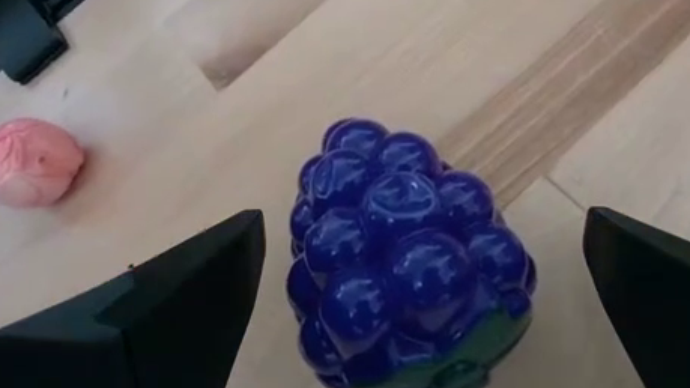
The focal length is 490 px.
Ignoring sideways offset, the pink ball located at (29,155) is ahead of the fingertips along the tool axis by 4 centimetres.
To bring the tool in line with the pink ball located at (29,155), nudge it left.
